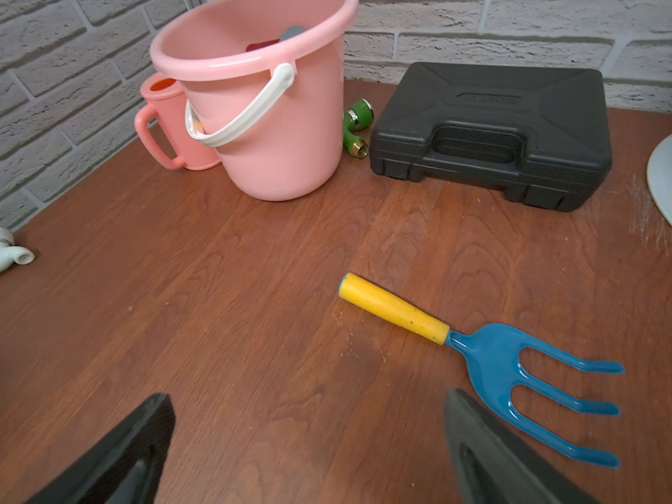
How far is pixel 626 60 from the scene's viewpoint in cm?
43.5

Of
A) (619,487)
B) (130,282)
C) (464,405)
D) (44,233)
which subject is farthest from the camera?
(44,233)

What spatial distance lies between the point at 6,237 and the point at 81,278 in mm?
176

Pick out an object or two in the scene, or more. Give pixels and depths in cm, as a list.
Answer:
- pink can (163, 118): 39.8 cm
- rake (482, 362): 24.3 cm

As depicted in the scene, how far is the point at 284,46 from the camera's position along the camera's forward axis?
0.767 ft

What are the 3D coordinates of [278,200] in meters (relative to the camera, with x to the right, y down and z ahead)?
(-0.081, -0.067, 0.381)

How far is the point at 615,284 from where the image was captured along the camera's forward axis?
0.927 ft

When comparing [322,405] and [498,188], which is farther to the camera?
[498,188]

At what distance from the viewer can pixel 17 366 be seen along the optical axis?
0.945ft

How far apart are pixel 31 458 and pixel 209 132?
0.343 metres

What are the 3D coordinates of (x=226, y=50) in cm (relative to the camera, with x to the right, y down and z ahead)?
(-15.7, -26.8, 38.6)

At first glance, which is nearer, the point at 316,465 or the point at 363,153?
the point at 316,465

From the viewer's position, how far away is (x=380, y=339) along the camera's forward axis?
26.8 centimetres

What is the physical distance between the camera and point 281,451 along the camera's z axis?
0.225 meters

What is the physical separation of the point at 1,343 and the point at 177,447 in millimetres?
285

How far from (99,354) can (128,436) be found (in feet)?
0.996

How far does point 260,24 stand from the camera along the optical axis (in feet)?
1.175

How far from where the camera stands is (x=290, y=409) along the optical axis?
242 mm
